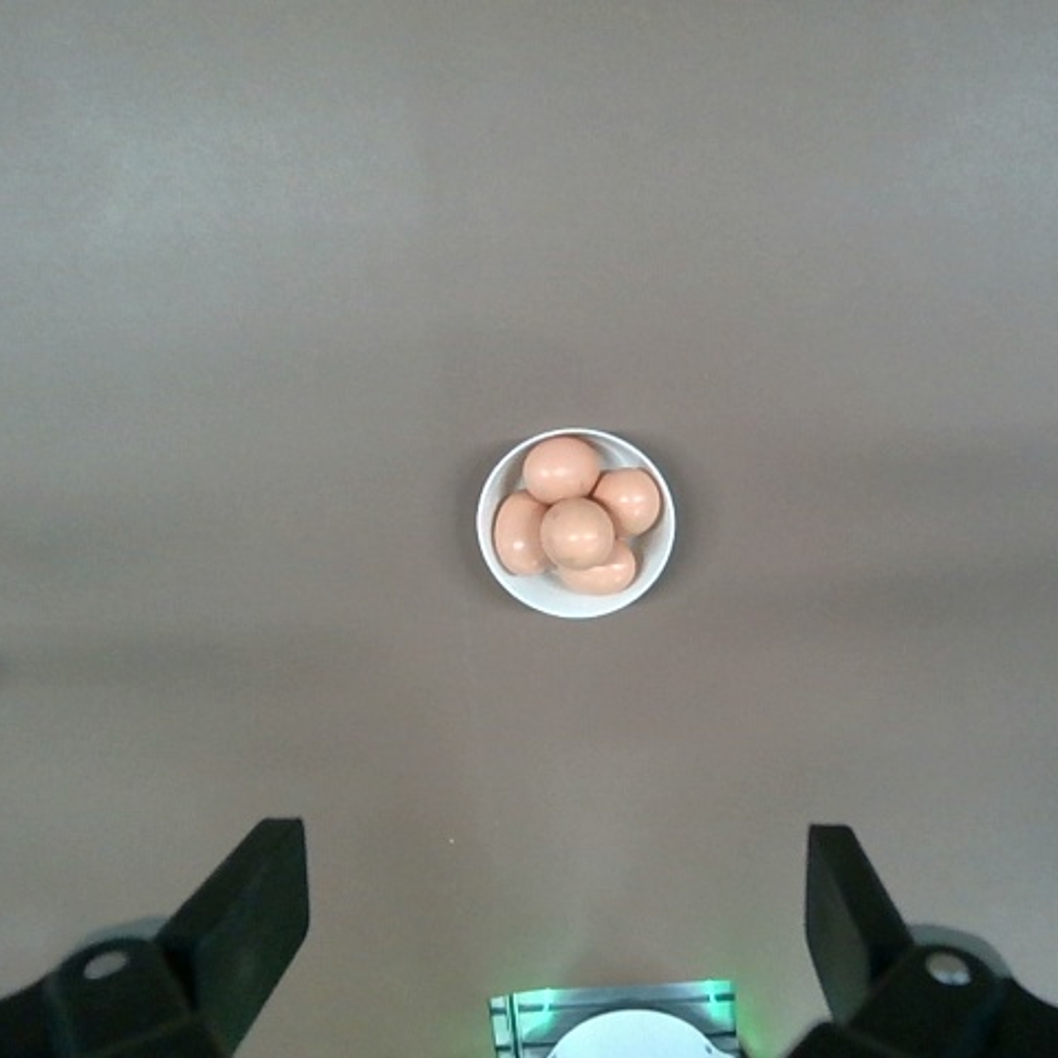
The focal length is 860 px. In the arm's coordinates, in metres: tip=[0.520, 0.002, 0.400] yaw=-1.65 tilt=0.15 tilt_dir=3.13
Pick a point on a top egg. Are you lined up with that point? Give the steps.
Top egg: pixel (563, 463)
Where the gripper would land: (590, 477)
Error right in the image ≈ -0.015 m
Error up in the image ≈ 0.009 m
Image right, in the arm's axes = (cos(yaw), sin(yaw)) = (cos(-1.65), sin(-1.65)) = (-0.079, -0.997)
Image up, in the arm's axes = (-sin(yaw), cos(yaw)) = (0.997, -0.079)
Move = error right · image right + error up · image up = -0.015 · (-0.079, -0.997) + 0.009 · (0.997, -0.079) = (0.010, 0.014) m
Target = tip + move = (0.520, 0.002) + (0.010, 0.014) = (0.530, 0.016) m
Length of the move = √(0.010² + 0.014²) = 0.017 m
Lined up (within 0.02 m)? 0.017 < 0.02, so yes
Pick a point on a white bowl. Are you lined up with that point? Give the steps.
White bowl: pixel (543, 594)
Where the gripper would land: (590, 477)
Error right in the image ≈ -0.030 m
Error up in the image ≈ -0.076 m
Image right, in the arm's axes = (cos(yaw), sin(yaw)) = (cos(-1.65), sin(-1.65)) = (-0.079, -0.997)
Image up, in the arm's axes = (-sin(yaw), cos(yaw)) = (0.997, -0.079)
Move = error right · image right + error up · image up = -0.030 · (-0.079, -0.997) + (-0.076) · (0.997, -0.079) = (-0.073, 0.036) m
Target = tip + move = (0.520, 0.002) + (-0.073, 0.036) = (0.447, 0.038) m
Length of the move = √((-0.073)² + 0.036²) = 0.081 m
Lined up (within 0.02 m)? 0.081 ≥ 0.02, so no
